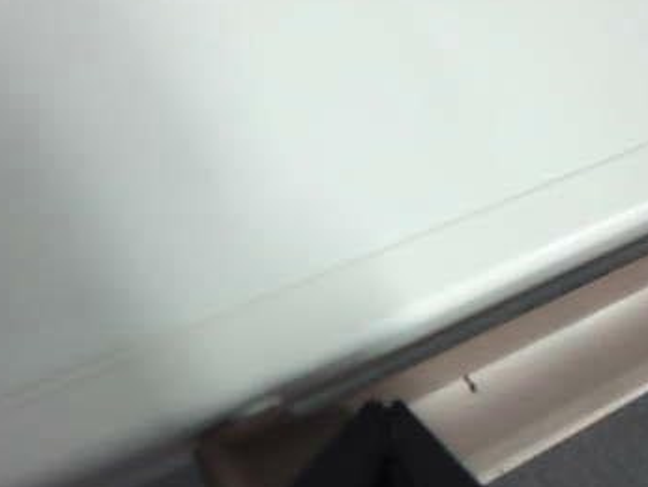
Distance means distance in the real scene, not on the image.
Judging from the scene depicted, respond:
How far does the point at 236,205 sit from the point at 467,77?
0.049 meters

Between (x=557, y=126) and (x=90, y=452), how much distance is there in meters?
0.094

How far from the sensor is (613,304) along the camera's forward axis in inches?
6.02

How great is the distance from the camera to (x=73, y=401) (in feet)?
0.379

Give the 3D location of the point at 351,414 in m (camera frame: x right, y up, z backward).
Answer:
(0.004, -0.027, -0.131)

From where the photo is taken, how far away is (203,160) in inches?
5.25

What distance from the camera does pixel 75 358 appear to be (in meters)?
0.118

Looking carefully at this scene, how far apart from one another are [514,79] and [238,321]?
0.068 m

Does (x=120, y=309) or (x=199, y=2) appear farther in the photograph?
(x=199, y=2)

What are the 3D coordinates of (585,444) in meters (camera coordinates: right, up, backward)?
(0.107, -0.083, -0.342)

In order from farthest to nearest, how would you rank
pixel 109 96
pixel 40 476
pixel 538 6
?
pixel 538 6 > pixel 109 96 > pixel 40 476

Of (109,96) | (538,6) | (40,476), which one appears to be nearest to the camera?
(40,476)

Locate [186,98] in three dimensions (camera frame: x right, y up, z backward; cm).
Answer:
(-2.2, 2.3, -13.8)

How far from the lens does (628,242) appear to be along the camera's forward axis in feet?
0.504

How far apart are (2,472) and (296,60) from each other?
0.078m

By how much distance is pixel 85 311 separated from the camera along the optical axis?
120 mm

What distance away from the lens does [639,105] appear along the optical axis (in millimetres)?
155

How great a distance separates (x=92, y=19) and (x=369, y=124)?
0.155ft

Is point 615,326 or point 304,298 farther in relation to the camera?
point 615,326

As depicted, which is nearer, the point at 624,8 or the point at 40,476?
the point at 40,476

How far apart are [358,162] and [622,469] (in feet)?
0.840

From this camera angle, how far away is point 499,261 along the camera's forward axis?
0.137 meters

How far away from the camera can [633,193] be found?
147 mm
